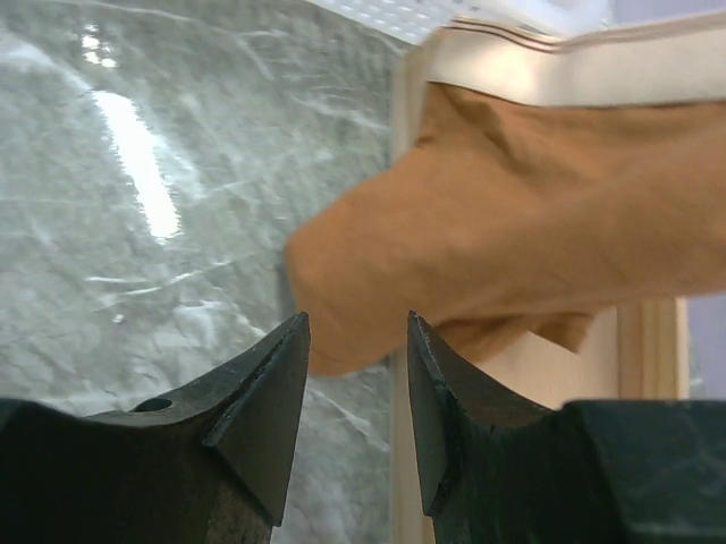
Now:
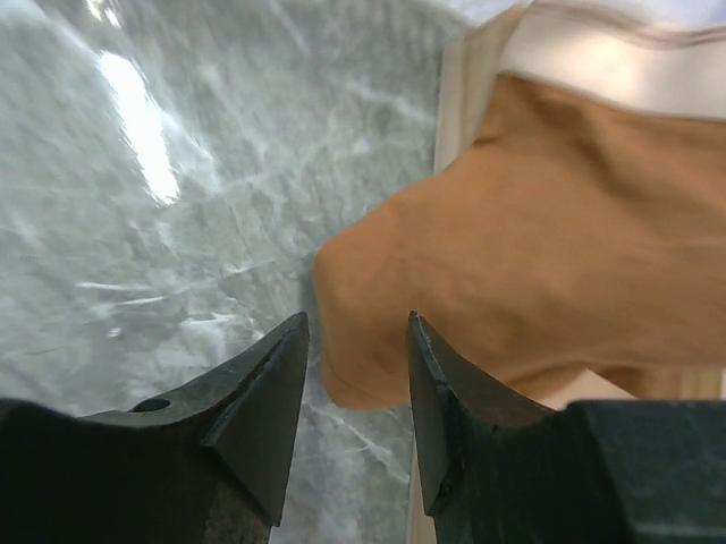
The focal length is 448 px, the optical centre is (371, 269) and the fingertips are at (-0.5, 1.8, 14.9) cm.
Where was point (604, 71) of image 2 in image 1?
[506, 76]
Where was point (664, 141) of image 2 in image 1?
[549, 127]
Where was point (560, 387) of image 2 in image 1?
[504, 346]
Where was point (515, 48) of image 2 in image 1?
[440, 61]
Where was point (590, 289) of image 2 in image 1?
[496, 248]
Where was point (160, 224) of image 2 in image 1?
[152, 227]
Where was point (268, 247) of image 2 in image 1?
[246, 243]
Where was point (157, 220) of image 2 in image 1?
[149, 223]
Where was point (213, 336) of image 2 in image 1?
[203, 320]
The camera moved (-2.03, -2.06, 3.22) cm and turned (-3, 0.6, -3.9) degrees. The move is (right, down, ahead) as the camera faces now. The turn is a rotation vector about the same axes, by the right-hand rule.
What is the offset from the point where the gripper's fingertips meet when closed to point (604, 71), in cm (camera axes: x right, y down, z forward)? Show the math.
Match in image 1: (506, 76)
Lens distortion: small
With the camera's turn undone = (506, 76) rotated by (3, -0.6, 3.9) degrees = (518, 58)
Parallax in x = 518 - 604 = -86 px
Pixels from centre = 518 - 371 = 147 px
Depth = (focal length × move right - pixels from centre × move ahead) / parallax = (448 × (-2.03) - 147 × 3.22) / (-86) = (-909.44 - 473.34) / (-86) = -1382.78 / (-86) = 16.1 cm
Right of the camera ≈ 8.5 cm
Down from the camera ≈ -7.2 cm
From the fingertips = (right, down, depth) - fingertips = (8.5, -7.2, 16.1) - (-0.5, 1.8, 14.9) = (9.0, -9.0, 1.2) cm
Is that point where the fingertips would close? no
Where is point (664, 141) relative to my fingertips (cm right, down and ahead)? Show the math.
Match in image 1: (549, 127)
Lens distortion: small
With the camera's turn undone = (549, 127) rotated by (3, -0.6, 3.9) degrees = (557, 114)
Parallax in x = 557 - 664 = -107 px
Pixels from centre = 557 - 371 = 186 px
Depth = (focal length × move right - pixels from centre × move ahead) / parallax = (448 × (-2.03) - 186 × 3.22) / (-107) = (-909.44 - 598.92) / (-107) = -1508.36 / (-107) = 14.1 cm
Right of the camera = (x - centre x) × depth / focal length = (664 - 371) × 14.1 / 448 = 9.2 cm
Down from the camera = (y - centre y) × depth / focal length = (141 - 269) × 14.1 / 448 = -4.0 cm
From the fingertips = (right, down, depth) - fingertips = (9.2, -4.0, 14.1) - (-0.5, 1.8, 14.9) = (9.7, -5.8, -0.8) cm
Is that point where the fingertips would close? no
